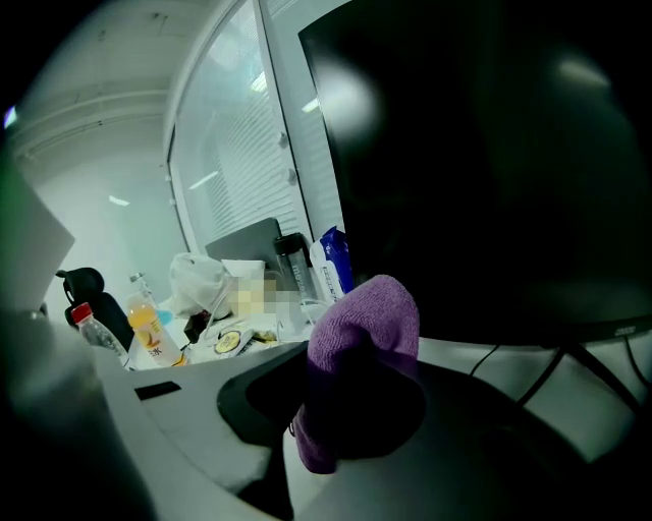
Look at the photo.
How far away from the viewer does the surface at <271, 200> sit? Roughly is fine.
398 millimeters.
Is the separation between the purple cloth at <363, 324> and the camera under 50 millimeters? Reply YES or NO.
NO.
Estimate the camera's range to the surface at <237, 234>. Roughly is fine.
520 millimeters.
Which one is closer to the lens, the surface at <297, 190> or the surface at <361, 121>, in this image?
The surface at <361, 121>.
